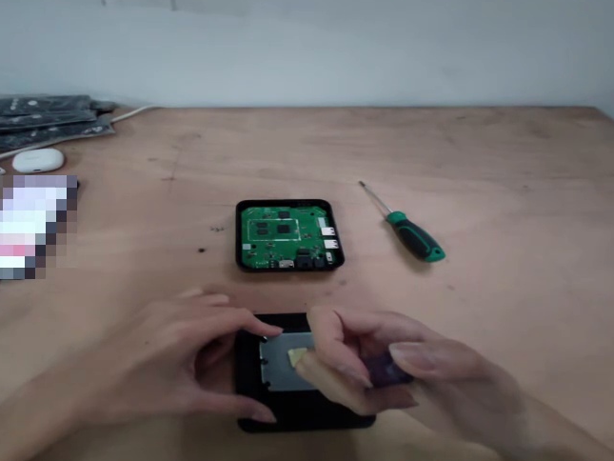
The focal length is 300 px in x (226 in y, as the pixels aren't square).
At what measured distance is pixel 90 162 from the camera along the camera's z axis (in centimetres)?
35.8

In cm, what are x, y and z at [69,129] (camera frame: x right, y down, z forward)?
(-33.3, -18.8, 35.4)

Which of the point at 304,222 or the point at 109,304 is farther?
the point at 304,222

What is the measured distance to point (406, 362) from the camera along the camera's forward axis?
0.490 feet

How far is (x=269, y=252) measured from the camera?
12.60 inches

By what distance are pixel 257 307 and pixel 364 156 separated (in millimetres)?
310

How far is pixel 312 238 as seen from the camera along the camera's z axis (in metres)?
0.34

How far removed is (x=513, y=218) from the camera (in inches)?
16.42

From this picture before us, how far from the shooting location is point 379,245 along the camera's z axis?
36.2 centimetres

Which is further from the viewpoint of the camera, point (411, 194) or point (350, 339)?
point (411, 194)

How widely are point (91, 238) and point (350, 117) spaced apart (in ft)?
1.47

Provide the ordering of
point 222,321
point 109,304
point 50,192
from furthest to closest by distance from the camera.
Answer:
point 50,192, point 109,304, point 222,321

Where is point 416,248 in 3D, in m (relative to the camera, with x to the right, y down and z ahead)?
(0.113, 0.024, 0.350)

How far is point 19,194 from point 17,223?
4.4 cm

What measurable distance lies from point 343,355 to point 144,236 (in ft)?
0.85

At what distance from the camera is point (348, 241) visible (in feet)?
1.18

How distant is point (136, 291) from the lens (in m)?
0.28

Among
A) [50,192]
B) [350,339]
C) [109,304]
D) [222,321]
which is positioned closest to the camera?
[350,339]

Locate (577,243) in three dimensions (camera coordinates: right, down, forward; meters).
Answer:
(0.301, 0.016, 0.409)

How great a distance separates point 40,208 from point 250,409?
354 mm

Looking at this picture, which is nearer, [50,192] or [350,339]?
[350,339]

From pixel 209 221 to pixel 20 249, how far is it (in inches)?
8.77

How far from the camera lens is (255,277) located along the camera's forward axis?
0.31 metres
